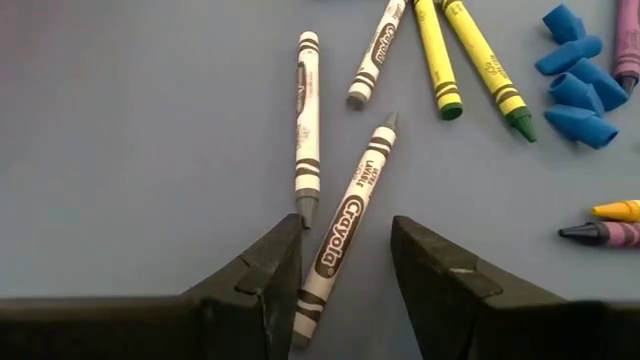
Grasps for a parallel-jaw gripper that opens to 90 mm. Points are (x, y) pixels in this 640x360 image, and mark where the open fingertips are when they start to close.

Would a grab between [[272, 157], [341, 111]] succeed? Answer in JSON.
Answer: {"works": false, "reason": "slips"}

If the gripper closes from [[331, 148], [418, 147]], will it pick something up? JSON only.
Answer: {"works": false, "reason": "misses"}

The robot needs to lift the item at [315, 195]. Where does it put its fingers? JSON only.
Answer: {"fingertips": [[268, 112], [347, 114]]}

